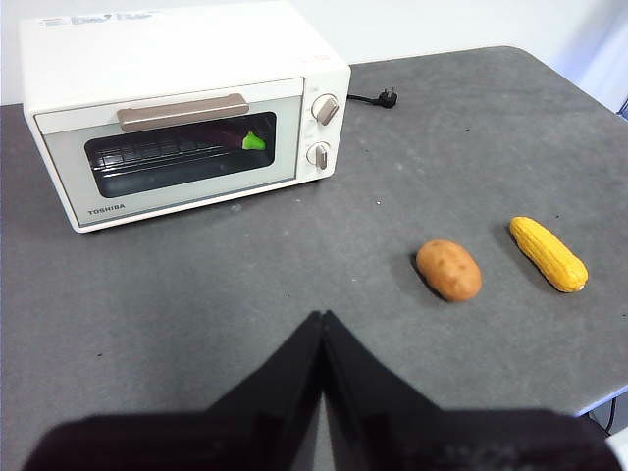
When pixel columns are numbered from the left, which object has the smaller column index, the beige handle @ <232, 105> or the potato @ <449, 270>?
Answer:
the beige handle
Does a band rising from the image's bottom edge touch the potato @ <449, 270> before it touches the beige handle @ <232, 105>?
Answer:
yes
If the image were displayed upside down on a monitor, which of the beige handle @ <232, 105> or the potato @ <449, 270> would a viewer see further up the screen?
Answer:
the potato
A person stands opposite the camera, facing it. Is 'reach left from the potato @ <449, 270>' the right advice for getting the beige handle @ <232, 105>?
Answer:
no
